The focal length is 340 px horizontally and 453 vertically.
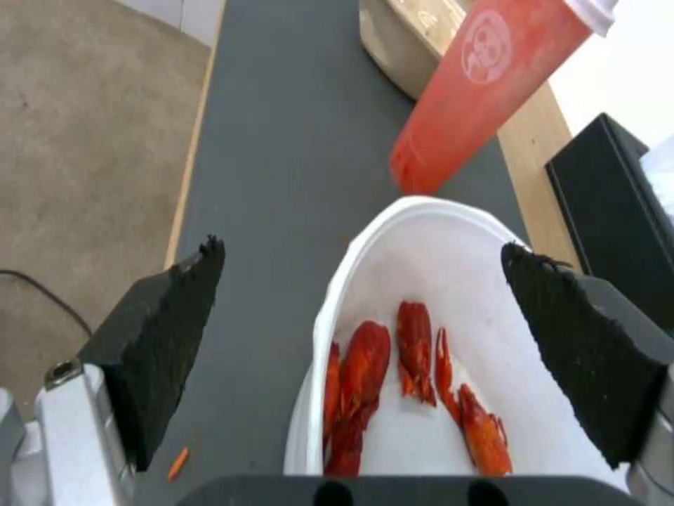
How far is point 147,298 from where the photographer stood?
8.6 centimetres

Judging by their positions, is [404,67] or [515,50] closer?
[515,50]

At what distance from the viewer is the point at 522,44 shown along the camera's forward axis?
0.231 m

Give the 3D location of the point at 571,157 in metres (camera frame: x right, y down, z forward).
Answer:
(0.357, -0.108, 0.510)

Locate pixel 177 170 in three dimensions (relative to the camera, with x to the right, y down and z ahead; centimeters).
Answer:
(-49.8, -19.4, 107.3)

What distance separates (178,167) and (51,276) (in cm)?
40.4

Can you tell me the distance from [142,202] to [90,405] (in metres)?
1.067

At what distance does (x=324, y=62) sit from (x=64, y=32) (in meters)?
1.172

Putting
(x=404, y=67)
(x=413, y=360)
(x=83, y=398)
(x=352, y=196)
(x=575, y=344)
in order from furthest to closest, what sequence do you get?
(x=404, y=67) → (x=352, y=196) → (x=413, y=360) → (x=575, y=344) → (x=83, y=398)

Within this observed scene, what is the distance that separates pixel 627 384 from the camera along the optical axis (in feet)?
0.247

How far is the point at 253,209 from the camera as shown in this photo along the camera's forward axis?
0.835 ft

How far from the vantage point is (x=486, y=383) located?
0.847ft

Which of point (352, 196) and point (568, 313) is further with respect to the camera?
point (352, 196)

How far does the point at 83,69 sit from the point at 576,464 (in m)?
1.377

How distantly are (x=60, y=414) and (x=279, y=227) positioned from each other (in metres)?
0.202

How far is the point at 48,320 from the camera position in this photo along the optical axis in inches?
30.87

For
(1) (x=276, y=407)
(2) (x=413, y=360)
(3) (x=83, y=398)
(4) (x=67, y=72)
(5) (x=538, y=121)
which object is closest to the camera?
(3) (x=83, y=398)

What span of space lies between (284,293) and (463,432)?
0.156 metres

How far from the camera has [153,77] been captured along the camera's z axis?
116.4 cm

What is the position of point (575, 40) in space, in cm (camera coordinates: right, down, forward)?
(16.2, -10.7, 22.7)

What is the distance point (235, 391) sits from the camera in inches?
7.90

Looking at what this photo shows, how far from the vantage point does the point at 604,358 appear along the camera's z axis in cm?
8.1

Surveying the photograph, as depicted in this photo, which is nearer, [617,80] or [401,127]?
[401,127]
